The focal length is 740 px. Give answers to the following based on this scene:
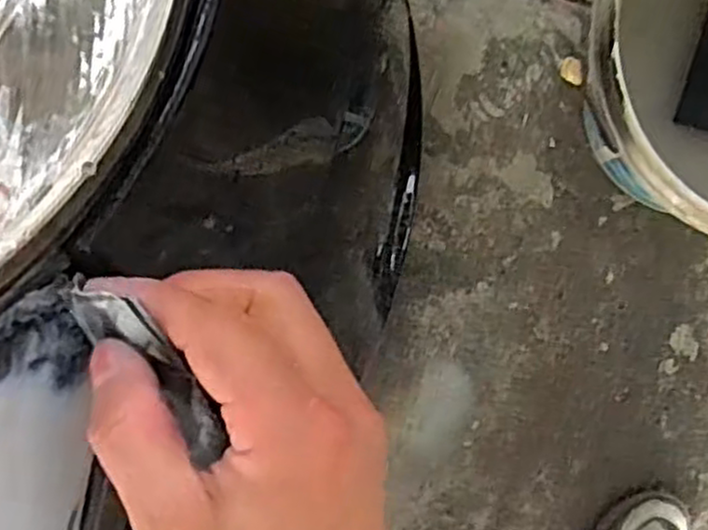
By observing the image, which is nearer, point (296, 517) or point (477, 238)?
point (296, 517)

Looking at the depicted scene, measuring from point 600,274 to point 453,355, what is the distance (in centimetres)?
20.6

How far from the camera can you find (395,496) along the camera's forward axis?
0.946 metres

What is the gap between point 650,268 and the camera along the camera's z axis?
33.17 inches

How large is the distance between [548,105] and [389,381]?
1.296 ft

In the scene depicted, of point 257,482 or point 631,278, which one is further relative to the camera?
point 631,278

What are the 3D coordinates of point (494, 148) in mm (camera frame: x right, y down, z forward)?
(171, -141, 881)

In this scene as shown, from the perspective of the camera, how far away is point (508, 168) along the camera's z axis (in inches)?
34.61

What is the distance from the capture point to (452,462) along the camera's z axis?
928mm

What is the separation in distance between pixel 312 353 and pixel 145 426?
0.164ft

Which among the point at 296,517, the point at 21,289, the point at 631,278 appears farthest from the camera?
the point at 631,278

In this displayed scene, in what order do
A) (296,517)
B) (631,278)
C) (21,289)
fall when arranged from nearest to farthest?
(296,517) → (21,289) → (631,278)

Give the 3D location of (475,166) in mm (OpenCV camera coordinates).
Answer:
(148, -120, 886)

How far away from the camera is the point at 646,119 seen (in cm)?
68.6

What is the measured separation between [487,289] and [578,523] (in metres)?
0.321

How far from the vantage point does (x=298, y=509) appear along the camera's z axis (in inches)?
7.74

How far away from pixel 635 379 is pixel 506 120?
1.159ft

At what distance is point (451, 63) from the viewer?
2.855 feet

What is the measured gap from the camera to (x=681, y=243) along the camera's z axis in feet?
2.718

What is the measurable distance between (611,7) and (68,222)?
1.366 feet

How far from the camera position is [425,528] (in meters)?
0.940

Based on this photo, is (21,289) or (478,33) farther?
(478,33)

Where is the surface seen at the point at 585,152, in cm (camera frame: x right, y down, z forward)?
(27.6, -13.5, 85.2)
